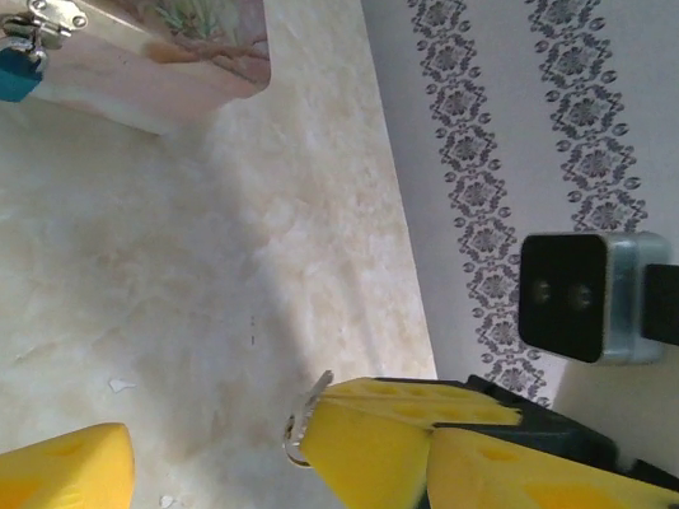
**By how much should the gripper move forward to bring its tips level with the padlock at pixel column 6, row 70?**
0.152 m

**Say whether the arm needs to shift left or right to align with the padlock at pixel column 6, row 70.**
Left

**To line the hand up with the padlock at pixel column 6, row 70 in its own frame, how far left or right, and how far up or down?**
0.115 m left, then 0.055 m up

